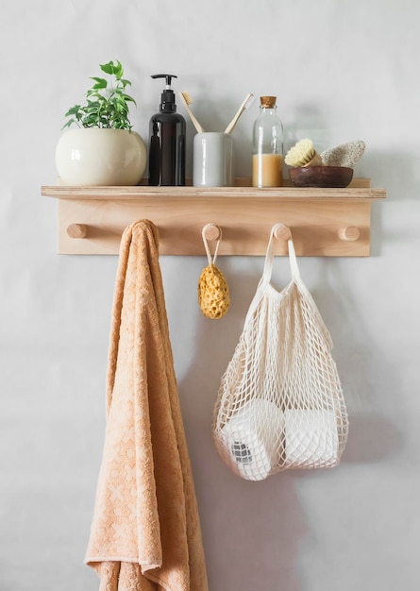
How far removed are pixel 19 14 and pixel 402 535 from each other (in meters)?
1.21

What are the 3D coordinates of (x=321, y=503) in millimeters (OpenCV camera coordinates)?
(211, 395, 1225)

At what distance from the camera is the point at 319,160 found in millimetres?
1089

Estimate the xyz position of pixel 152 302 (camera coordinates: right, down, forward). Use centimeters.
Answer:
(-10, 1, 107)

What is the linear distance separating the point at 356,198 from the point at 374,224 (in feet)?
0.53

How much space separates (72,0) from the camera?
1177mm

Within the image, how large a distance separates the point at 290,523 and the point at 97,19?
1003 millimetres

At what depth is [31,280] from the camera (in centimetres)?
120

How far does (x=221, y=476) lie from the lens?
1217 millimetres

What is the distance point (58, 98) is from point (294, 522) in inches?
35.7

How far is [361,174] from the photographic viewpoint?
1.20 m

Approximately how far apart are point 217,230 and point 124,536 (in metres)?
0.53

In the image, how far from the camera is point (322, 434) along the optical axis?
43.0 inches

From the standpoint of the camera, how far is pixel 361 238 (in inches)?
46.8

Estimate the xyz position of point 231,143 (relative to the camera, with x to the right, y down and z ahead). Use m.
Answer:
(0.04, -0.26, 1.12)

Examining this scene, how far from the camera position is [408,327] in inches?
48.1

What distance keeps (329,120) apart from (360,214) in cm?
18

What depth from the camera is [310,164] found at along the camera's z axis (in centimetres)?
107
